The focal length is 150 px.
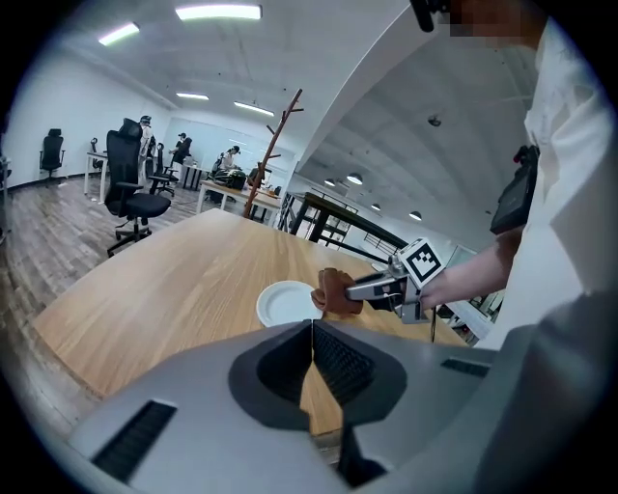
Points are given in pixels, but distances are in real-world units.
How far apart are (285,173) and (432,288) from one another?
569.6 cm

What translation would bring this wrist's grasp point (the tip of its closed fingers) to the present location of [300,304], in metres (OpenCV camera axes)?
(-0.028, 0.075, 0.201)

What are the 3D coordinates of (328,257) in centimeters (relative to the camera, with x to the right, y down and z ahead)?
(9.7, 5.2, 73.1)

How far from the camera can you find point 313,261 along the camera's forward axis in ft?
1.919

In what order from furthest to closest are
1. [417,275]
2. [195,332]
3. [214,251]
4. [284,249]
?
[284,249], [214,251], [417,275], [195,332]

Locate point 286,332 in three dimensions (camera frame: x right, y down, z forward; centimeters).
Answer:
(-1.5, 5.5, 8.5)

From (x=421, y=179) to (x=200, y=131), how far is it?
8.014 meters

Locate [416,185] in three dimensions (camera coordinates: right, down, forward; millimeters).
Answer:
(3961, -2274, 4466)

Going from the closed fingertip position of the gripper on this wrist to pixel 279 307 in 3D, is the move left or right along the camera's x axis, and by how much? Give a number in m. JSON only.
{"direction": "left", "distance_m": 0.068}

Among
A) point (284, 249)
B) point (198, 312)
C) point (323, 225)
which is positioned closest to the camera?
point (198, 312)

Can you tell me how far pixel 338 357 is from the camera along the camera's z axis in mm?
73

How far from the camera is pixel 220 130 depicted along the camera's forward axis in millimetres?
3903

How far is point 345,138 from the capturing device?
3840 millimetres

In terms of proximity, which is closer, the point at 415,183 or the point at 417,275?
the point at 417,275

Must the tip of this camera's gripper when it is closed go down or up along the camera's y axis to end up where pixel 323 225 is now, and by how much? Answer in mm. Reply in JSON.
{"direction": "up", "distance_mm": 202}

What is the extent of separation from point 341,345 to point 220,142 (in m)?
6.399

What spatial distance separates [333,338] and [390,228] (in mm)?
7399

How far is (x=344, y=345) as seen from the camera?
0.070 metres

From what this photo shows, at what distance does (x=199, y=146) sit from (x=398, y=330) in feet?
22.172

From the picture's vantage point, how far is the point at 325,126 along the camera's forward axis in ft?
6.255

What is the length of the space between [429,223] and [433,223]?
0.568 ft

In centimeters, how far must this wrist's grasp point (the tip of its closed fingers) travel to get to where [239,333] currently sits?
16.1

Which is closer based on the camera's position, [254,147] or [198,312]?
[198,312]

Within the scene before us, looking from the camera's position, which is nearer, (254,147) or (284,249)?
(284,249)

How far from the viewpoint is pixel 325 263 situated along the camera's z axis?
62.6 cm

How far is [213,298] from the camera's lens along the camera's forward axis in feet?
0.739

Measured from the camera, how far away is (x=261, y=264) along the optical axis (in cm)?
40.3
